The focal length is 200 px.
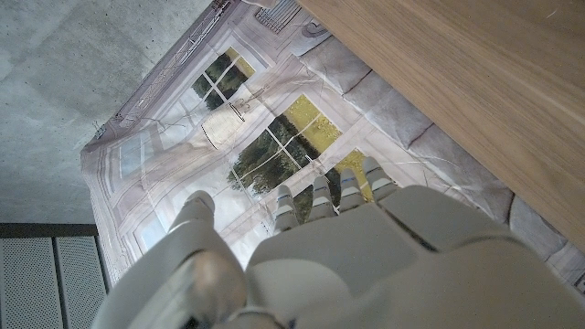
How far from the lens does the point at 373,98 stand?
48.0 cm

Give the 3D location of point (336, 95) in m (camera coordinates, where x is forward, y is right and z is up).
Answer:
(0.508, 0.122, 0.171)

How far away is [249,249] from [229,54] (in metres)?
0.594

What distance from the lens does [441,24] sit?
29.0cm

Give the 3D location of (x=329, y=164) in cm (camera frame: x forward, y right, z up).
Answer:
(45.8, 9.4, 1.0)

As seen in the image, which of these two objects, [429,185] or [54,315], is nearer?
[429,185]

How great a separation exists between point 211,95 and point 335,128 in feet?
1.418

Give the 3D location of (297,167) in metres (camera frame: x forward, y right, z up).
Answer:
(0.469, 0.022, 0.005)

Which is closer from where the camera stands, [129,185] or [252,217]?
[252,217]

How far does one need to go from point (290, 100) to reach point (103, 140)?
0.761 metres

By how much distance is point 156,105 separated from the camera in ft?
2.482

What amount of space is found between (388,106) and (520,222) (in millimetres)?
297

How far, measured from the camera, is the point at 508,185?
36.0 centimetres

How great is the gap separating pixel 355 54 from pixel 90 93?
101.8 centimetres

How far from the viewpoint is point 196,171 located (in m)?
0.534

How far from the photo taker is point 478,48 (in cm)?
26.8

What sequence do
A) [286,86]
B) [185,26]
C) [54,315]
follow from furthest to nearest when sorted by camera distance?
[54,315] → [185,26] → [286,86]

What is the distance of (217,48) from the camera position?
0.720m

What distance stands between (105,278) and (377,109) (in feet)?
5.408

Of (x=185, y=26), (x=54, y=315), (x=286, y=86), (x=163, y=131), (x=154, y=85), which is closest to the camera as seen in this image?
(x=286, y=86)

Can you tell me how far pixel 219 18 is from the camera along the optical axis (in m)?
0.723

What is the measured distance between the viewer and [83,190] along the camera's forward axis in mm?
1114

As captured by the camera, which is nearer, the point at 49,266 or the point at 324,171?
the point at 324,171
